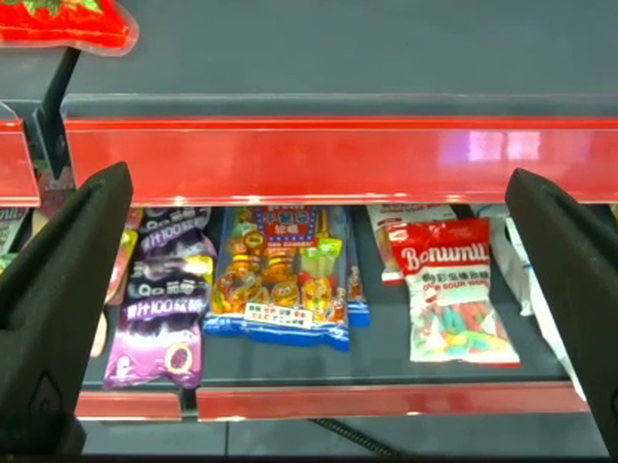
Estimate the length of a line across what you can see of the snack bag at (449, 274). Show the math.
Real size ≈ 16.8 cm
Edge pixels: (440, 221), (464, 360)
Size in the image = √((464 - 440)² + (360 - 221)²) = 141 px
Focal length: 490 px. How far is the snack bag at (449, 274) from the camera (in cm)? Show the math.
Distance = focal length × real size / size in the image = 490 × 16.8 / 141 = 58.4 cm
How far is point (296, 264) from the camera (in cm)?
56.0
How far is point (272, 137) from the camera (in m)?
0.205
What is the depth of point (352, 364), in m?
0.522
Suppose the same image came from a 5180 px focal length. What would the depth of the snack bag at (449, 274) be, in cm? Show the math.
Distance = focal length × real size / size in the image = 5180 × 16.8 / 141 = 617.2 cm
